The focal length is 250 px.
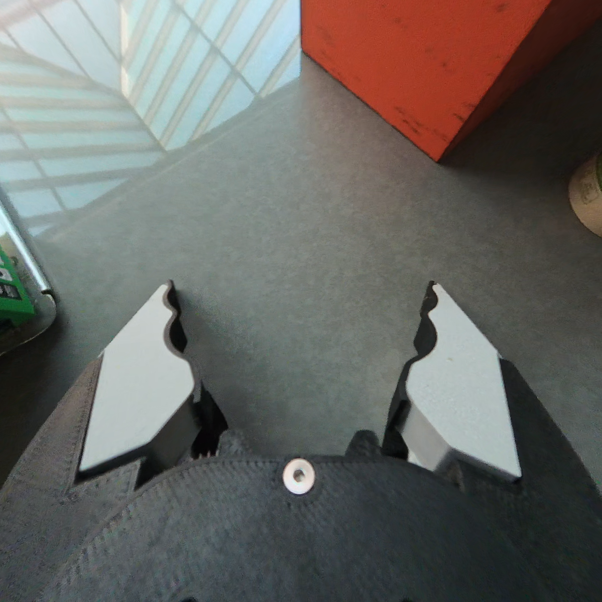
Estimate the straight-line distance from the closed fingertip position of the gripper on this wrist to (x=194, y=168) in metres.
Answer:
0.097

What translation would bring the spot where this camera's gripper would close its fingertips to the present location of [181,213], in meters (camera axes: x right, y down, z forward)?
(-0.073, -0.038, 0.003)

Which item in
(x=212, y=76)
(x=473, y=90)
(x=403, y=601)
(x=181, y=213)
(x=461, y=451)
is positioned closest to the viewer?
(x=403, y=601)

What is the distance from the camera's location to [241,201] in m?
0.155

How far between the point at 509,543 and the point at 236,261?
14.3cm

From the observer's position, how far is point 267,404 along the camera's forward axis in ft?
0.433

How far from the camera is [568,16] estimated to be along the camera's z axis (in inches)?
4.58

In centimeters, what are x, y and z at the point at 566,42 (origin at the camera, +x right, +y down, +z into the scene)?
(17.1, -16.7, 16.3)

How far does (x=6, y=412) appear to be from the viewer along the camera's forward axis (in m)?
0.132

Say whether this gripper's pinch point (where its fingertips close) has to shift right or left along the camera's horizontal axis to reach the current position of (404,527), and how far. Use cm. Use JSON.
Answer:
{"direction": "right", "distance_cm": 1.7}

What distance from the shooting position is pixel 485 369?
0.076 metres

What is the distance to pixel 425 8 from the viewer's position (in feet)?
0.365

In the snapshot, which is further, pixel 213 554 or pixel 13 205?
pixel 13 205

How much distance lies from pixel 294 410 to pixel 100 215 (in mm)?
163

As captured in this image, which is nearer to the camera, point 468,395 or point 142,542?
point 142,542

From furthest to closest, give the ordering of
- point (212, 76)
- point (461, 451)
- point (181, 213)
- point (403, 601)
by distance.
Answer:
point (212, 76), point (181, 213), point (461, 451), point (403, 601)

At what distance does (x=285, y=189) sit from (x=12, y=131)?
186mm

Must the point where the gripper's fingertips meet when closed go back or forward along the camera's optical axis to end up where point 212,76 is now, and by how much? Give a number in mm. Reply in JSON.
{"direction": "forward", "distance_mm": 23}

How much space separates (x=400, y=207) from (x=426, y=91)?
58mm

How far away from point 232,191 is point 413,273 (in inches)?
4.71

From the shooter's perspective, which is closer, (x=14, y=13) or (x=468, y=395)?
(x=468, y=395)

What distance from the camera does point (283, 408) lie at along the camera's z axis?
13.2 centimetres

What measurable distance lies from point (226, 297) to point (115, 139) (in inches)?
5.17

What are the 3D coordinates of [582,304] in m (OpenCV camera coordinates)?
(0.156, 0.002, 0.140)

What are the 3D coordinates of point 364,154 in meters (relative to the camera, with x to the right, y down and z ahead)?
(0.040, -0.094, 0.161)

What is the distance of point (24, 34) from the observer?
183 millimetres

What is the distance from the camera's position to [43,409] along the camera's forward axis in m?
0.132
